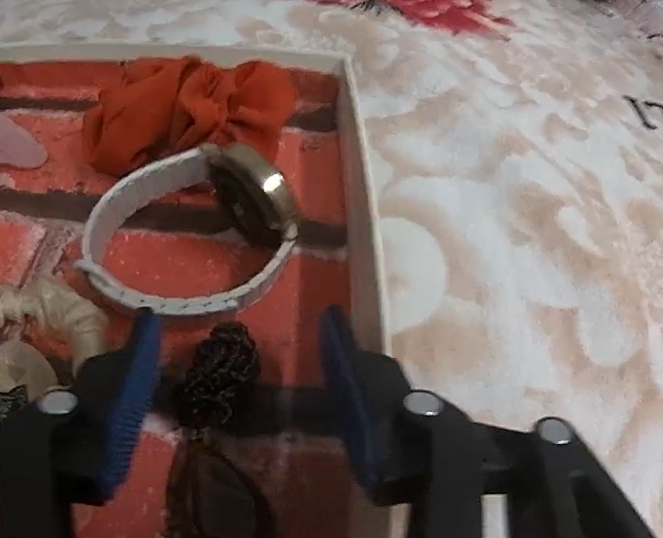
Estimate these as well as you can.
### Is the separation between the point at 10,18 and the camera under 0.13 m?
no

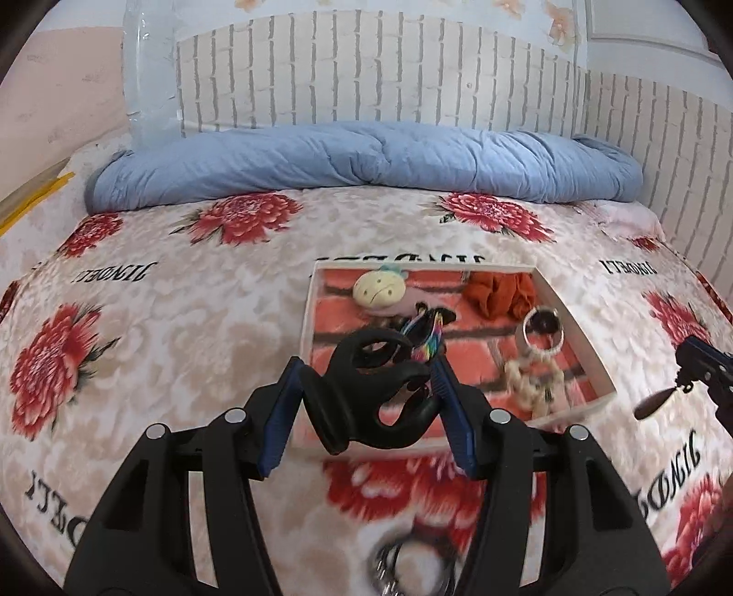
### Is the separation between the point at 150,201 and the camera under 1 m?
yes

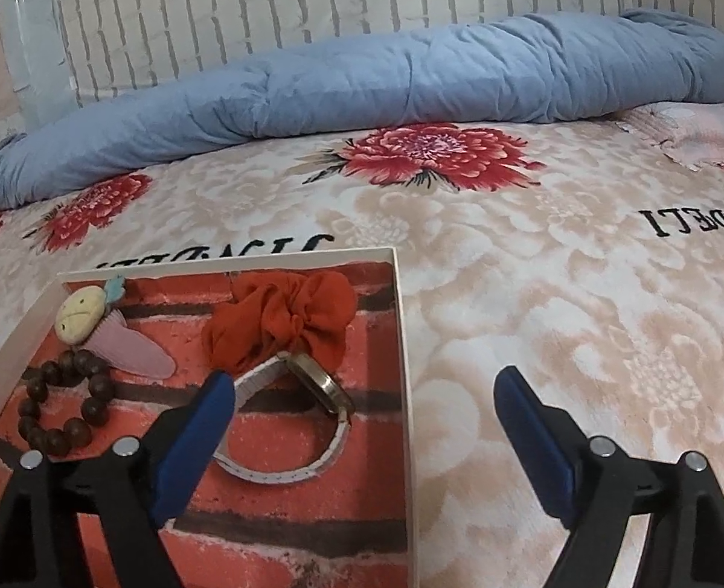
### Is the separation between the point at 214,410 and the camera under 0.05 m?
no

